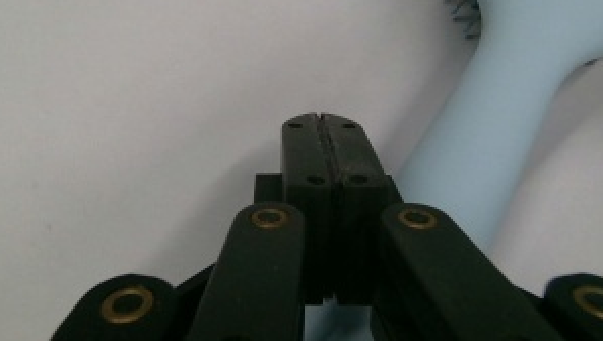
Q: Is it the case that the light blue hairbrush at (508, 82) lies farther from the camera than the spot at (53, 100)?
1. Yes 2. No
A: 2.
